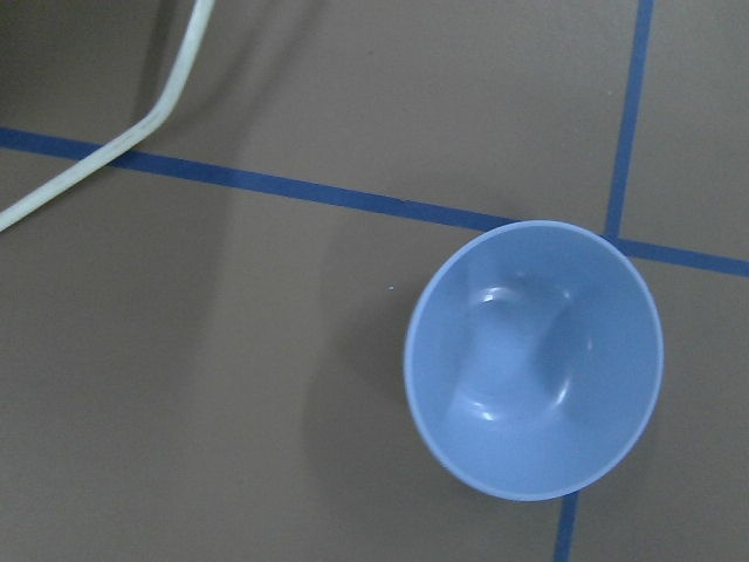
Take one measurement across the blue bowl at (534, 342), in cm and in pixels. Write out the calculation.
Real span ≈ 14.1 cm
Edge pixels: (534, 221), (534, 499)
Span in pixels = 499 - 221 = 278 px
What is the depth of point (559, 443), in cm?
30.0
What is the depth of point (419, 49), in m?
0.31
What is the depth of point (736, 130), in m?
0.35
